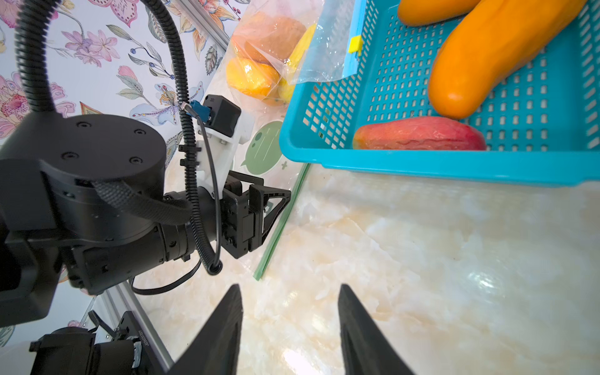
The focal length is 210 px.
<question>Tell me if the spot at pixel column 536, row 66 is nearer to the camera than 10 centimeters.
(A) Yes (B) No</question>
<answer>(B) No</answer>
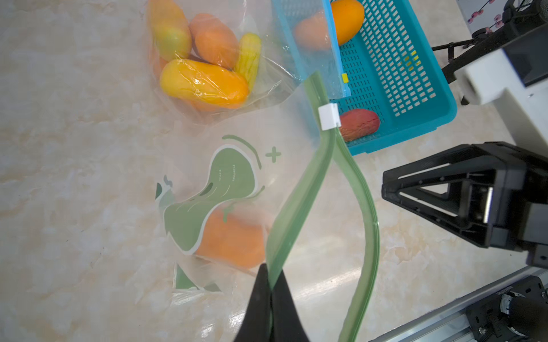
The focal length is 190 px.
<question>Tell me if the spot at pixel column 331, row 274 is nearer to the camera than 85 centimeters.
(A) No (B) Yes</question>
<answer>(B) Yes</answer>
